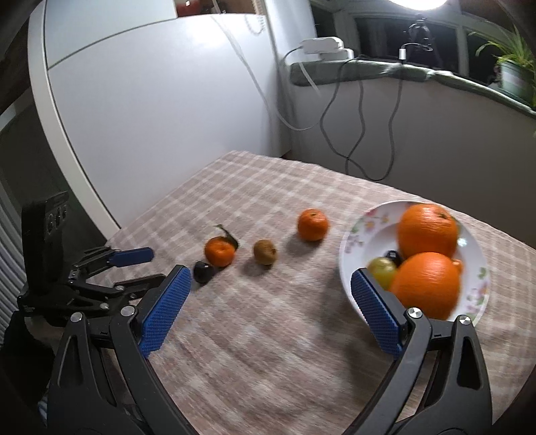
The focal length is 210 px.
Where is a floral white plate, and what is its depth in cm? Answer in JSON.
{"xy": [354, 230], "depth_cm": 20.7}
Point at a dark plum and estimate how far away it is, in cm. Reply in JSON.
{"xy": [203, 272], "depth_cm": 22.2}
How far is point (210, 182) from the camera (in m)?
0.41
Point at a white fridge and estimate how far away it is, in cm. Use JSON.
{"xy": [150, 100], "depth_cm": 33.7}
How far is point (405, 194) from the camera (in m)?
0.28
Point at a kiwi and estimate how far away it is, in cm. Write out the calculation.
Location: (264, 252)
Edges: (265, 239), (265, 266)
Size in the image = 266 - 239 = 27 px
Actual size: about 3.1 cm
Depth = focal length * actual size / size in the image = 210 * 3.1 / 27 = 24.1 cm
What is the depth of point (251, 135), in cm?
59.2
